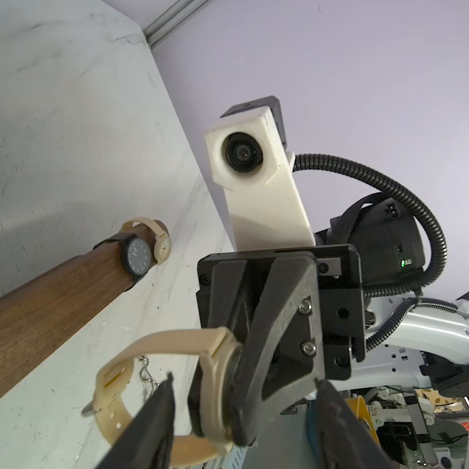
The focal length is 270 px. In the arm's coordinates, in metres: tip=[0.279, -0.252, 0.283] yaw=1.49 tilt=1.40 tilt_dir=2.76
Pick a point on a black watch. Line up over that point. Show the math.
Black watch: at (135, 257)
Going straight down, the gripper lands at: (249, 395)
Error right in the image ≈ 0.046 m (measured in the arm's xy plane; from this camera angle, the point appears left of the landing spot)
Error up in the image ≈ 0.166 m
Image right, in the arm's axes = (cos(yaw), sin(yaw)) = (cos(1.49), sin(1.49)) = (0.081, 0.997)
Image up, in the arm's axes = (-sin(yaw), cos(yaw)) = (-0.997, 0.081)
Move = error right × image right + error up × image up = 0.046 × (0.081, 0.997) + 0.166 × (-0.997, 0.081) = (-0.162, 0.059) m
Target = tip + move = (0.279, -0.252) + (-0.162, 0.059) = (0.117, -0.193) m
Distance to move = √((-0.162)² + 0.059²) = 0.172 m
Lined up to begin with (within 0.02 m)? 0.172 ≥ 0.02, so no
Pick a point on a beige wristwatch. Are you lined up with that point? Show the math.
Beige wristwatch: at (213, 380)
Going straight down, the gripper lands at: (249, 395)
Error right in the image ≈ -0.014 m
Error up in the image ≈ 0.002 m
Image right, in the arm's axes = (cos(yaw), sin(yaw)) = (cos(1.49), sin(1.49)) = (0.081, 0.997)
Image up, in the arm's axes = (-sin(yaw), cos(yaw)) = (-0.997, 0.081)
Move = error right × image right + error up × image up = -0.014 × (0.081, 0.997) + 0.002 × (-0.997, 0.081) = (-0.003, -0.014) m
Target = tip + move = (0.279, -0.252) + (-0.003, -0.014) = (0.276, -0.266) m
Distance to move = √((-0.003)² + (-0.014)²) = 0.014 m
Lined up (within 0.02 m)? 0.014 < 0.02, so yes
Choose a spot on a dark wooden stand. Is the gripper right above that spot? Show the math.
Dark wooden stand: at (20, 320)
Going straight down, the gripper lands at: (249, 395)
Error right in the image ≈ -0.018 m
Error up in the image ≈ 0.067 m
Image right, in the arm's axes = (cos(yaw), sin(yaw)) = (cos(1.49), sin(1.49)) = (0.081, 0.997)
Image up, in the arm's axes = (-sin(yaw), cos(yaw)) = (-0.997, 0.081)
Move = error right × image right + error up × image up = -0.018 × (0.081, 0.997) + 0.067 × (-0.997, 0.081) = (-0.068, -0.013) m
Target = tip + move = (0.279, -0.252) + (-0.068, -0.013) = (0.211, -0.265) m
Distance to move = √((-0.068)² + (-0.013)²) = 0.069 m
Lined up (within 0.02 m)? 0.069 ≥ 0.02, so no
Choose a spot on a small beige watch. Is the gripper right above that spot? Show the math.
Small beige watch: at (163, 245)
Going straight down, the gripper lands at: (249, 395)
Error right in the image ≈ 0.076 m (measured in the arm's xy plane; from this camera angle, the point appears left of the landing spot)
Error up in the image ≈ 0.206 m
Image right, in the arm's axes = (cos(yaw), sin(yaw)) = (cos(1.49), sin(1.49)) = (0.081, 0.997)
Image up, in the arm's axes = (-sin(yaw), cos(yaw)) = (-0.997, 0.081)
Move = error right × image right + error up × image up = 0.076 × (0.081, 0.997) + 0.206 × (-0.997, 0.081) = (-0.199, 0.092) m
Target = tip + move = (0.279, -0.252) + (-0.199, 0.092) = (0.080, -0.160) m
Distance to move = √((-0.199)² + 0.092²) = 0.219 m
Lined up (within 0.02 m)? 0.219 ≥ 0.02, so no
